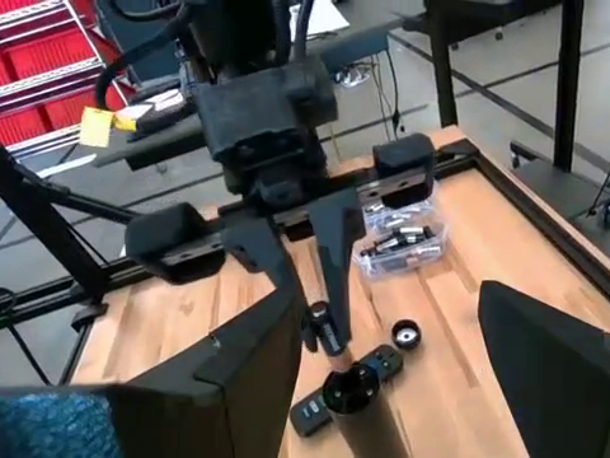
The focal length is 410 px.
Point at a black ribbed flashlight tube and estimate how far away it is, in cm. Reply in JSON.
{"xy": [355, 401], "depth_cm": 23.5}
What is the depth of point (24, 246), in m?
2.789
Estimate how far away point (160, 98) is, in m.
1.184
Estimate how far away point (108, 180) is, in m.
3.281
